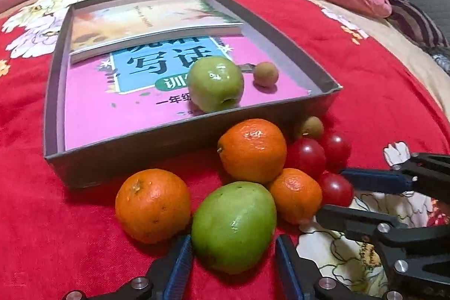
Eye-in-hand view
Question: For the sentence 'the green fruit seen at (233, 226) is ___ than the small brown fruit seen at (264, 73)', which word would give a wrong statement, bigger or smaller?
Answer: smaller

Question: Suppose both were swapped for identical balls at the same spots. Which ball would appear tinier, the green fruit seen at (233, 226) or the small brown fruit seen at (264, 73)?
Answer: the small brown fruit

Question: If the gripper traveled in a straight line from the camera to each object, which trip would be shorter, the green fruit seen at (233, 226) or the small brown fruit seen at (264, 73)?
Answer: the green fruit

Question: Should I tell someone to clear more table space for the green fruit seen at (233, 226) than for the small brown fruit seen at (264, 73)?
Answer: yes

